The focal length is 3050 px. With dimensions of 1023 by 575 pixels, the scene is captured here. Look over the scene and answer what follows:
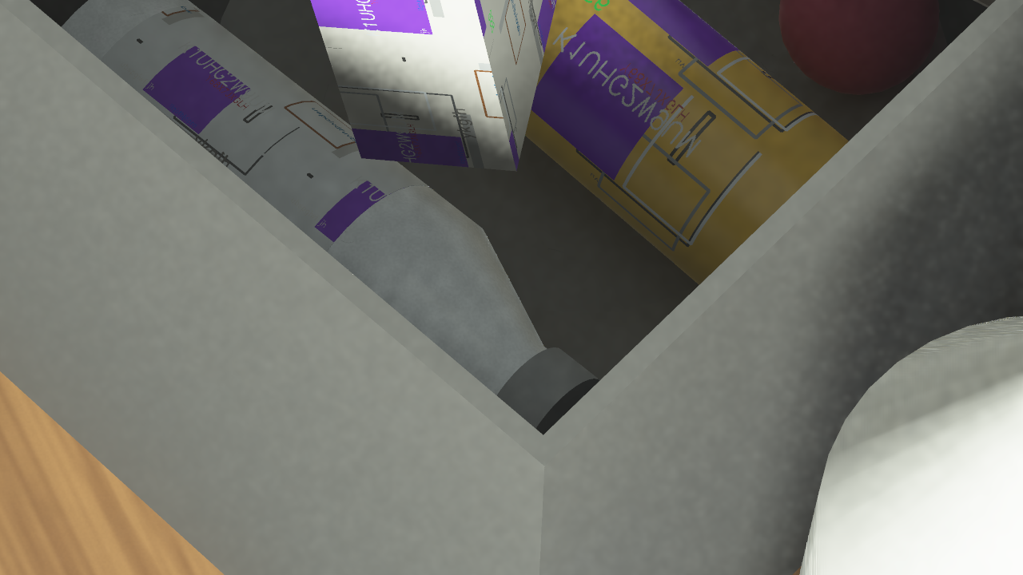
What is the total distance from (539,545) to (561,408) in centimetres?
14.4

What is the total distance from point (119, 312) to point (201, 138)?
3.15 inches

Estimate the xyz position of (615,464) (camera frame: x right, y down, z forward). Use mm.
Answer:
(20, 34, 590)

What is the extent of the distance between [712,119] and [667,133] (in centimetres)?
1.2

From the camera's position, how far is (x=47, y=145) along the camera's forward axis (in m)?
0.642

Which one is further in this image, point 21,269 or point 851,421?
point 21,269

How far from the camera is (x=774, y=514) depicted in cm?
72.3

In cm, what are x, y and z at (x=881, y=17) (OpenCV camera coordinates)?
(9.7, -7.1, 80.0)

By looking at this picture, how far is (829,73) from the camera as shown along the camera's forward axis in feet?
2.658

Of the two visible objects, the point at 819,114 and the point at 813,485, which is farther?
the point at 819,114

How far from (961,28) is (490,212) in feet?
0.481

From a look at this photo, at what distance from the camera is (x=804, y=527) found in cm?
75.8

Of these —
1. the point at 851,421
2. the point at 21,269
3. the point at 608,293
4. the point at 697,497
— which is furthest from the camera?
the point at 608,293

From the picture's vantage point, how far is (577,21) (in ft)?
2.551

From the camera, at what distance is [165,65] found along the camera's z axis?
0.765m

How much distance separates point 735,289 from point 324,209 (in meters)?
0.187

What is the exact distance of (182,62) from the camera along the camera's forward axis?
0.766 meters

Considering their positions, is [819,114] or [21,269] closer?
[21,269]

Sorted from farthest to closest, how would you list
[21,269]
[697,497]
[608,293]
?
[608,293] → [21,269] → [697,497]

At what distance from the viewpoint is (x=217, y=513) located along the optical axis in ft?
2.443

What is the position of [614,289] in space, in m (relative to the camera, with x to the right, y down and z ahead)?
(0.028, 0.001, 0.814)

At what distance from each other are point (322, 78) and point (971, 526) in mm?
375

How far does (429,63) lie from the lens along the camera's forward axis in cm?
66.5
